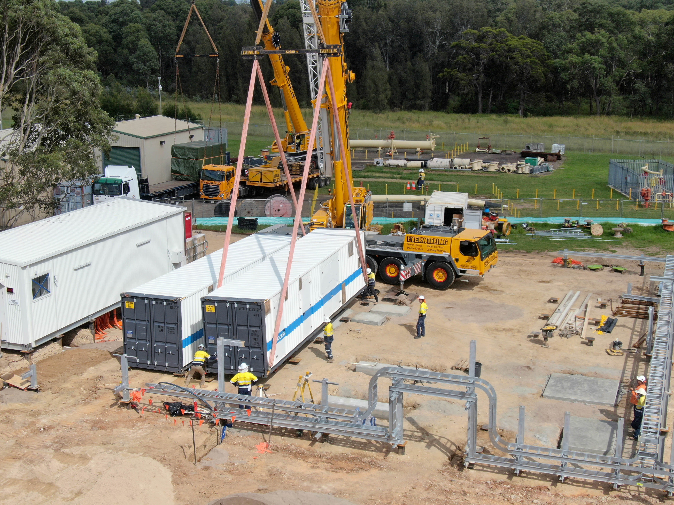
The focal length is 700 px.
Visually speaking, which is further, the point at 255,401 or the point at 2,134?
the point at 2,134

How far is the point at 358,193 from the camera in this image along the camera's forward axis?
108ft

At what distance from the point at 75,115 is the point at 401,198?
18894 millimetres

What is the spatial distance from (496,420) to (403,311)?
8926mm

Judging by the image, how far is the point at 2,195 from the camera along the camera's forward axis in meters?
28.7

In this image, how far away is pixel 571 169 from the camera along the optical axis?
188 feet

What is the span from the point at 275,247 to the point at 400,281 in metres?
5.51

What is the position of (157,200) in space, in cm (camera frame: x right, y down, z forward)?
(-1109, -323, 4323)

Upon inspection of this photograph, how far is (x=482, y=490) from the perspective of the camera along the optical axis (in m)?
14.3

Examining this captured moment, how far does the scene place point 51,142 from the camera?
31591 millimetres

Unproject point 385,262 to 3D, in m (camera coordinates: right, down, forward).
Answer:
(2.02, 0.43, 28.87)

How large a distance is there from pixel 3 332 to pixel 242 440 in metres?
8.97

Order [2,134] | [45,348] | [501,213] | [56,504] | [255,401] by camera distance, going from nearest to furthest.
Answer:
1. [56,504]
2. [255,401]
3. [45,348]
4. [2,134]
5. [501,213]

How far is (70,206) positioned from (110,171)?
2900mm

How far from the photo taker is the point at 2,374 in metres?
19.9

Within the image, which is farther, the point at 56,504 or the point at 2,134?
the point at 2,134

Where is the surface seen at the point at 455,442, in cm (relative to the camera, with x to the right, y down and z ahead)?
(279, 447, 1647)

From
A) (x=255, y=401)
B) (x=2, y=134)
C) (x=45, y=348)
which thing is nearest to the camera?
(x=255, y=401)

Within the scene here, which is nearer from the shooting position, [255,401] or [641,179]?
[255,401]

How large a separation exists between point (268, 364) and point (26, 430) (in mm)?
6164

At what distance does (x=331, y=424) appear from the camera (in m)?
16.3

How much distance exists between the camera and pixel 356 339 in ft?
75.9

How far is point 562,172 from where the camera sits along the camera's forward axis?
56.0 m
